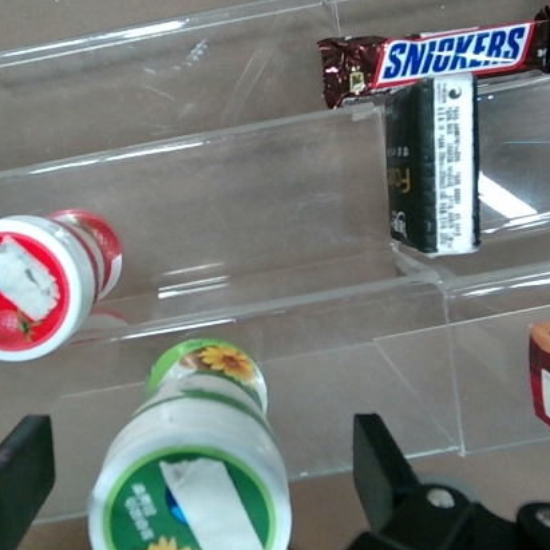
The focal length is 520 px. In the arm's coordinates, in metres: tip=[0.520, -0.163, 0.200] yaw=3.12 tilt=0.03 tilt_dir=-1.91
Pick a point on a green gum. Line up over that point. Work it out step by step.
Green gum: pixel (192, 478)
Going straight down, the gripper lands at: (205, 420)
Gap right in the picture ~ -0.002 m
Gap up in the picture ~ -0.005 m
Picture right, in the arm's axes = (cos(yaw), sin(yaw)) = (cos(3.12), sin(3.12)) = (-1.000, 0.022)
Picture up, in the arm's axes = (-sin(yaw), cos(yaw)) = (-0.022, -1.000)
Move = gap right * picture right + gap up * picture up = -0.002 * (-1.000, 0.022) + (-0.005) * (-0.022, -1.000) = (0.002, 0.005) m
Target = tip + move = (0.520, -0.163) + (0.002, 0.005) = (0.522, -0.158) m
Distance to move = sqrt(0.002**2 + 0.005**2) = 0.005 m
Lined up before the move (within 0.02 m)? 0.005 < 0.02, so yes
